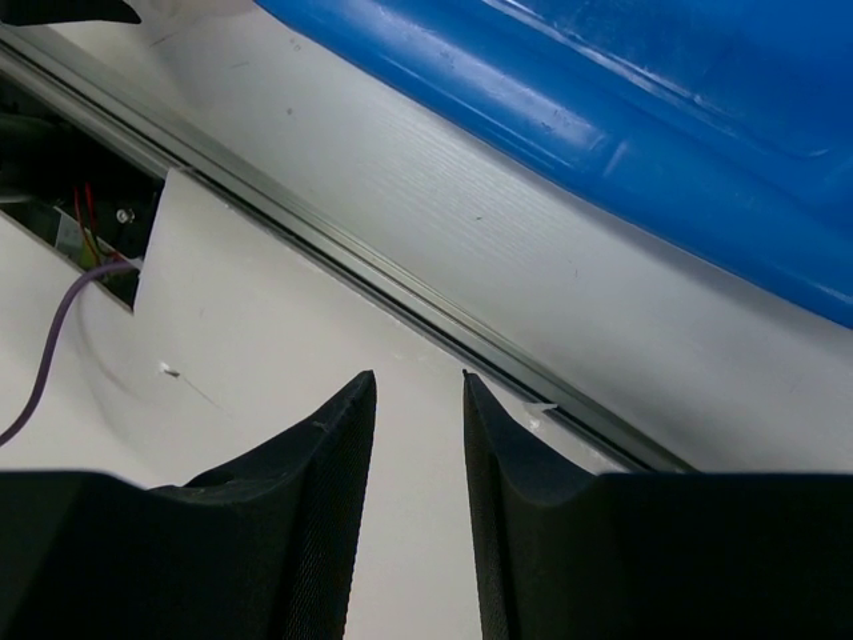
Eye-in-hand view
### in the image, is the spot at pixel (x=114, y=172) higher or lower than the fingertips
higher

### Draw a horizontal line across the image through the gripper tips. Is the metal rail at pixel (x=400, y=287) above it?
yes

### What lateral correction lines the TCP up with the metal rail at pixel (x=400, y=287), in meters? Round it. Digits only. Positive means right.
-0.02

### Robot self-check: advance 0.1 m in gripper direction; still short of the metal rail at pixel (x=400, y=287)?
yes

